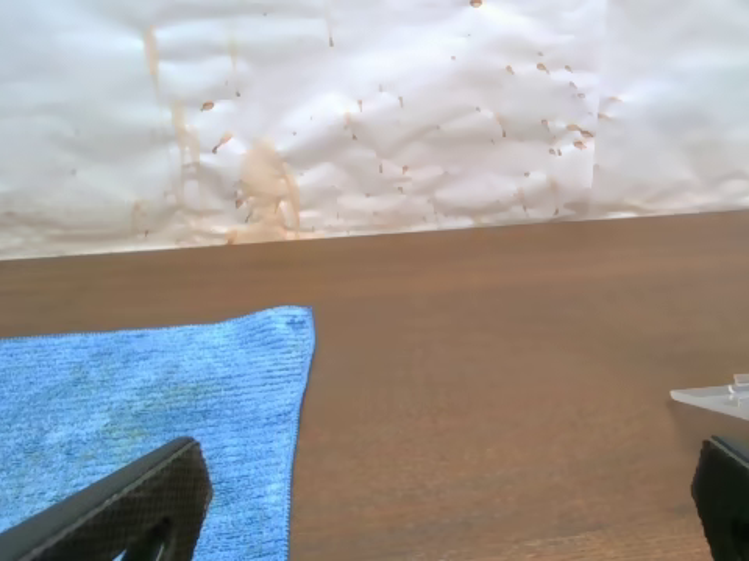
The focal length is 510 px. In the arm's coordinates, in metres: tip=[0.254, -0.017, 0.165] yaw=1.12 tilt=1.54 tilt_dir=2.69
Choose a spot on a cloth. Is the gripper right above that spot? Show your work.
Cloth: at (69, 402)
Going straight down, the gripper lands: below the picture
Error right in the picture: about -0.280 m
Error up in the picture: about 0.189 m
Picture right, in the arm's axes = (cos(yaw), sin(yaw)) = (cos(1.12), sin(1.12)) = (0.436, 0.900)
Picture up, in the arm's axes = (-sin(yaw), cos(yaw)) = (-0.900, 0.436)
Move = error right * picture right + error up * picture up = -0.280 * (0.436, 0.900) + 0.189 * (-0.900, 0.436) = (-0.292, -0.170) m
Target = tip + move = (0.254, -0.017) + (-0.292, -0.170) = (-0.038, -0.187) m
Distance to move = sqrt((-0.292)^2 + (-0.170)^2) = 0.338 m
Lined up (within 0.02 m)? 0.338 >= 0.02, so no
